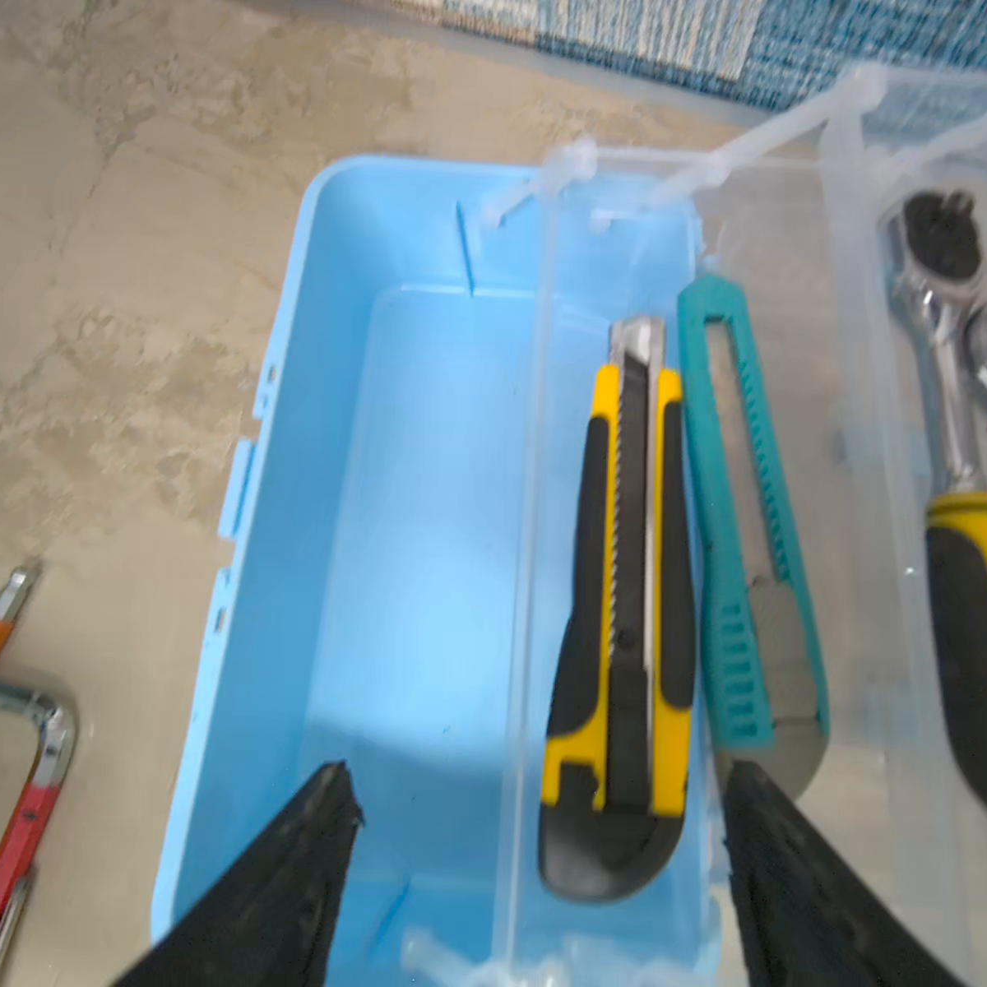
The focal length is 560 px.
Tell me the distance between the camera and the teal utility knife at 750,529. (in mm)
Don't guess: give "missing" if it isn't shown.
170 mm
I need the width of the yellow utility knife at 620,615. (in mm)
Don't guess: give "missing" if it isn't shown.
35 mm
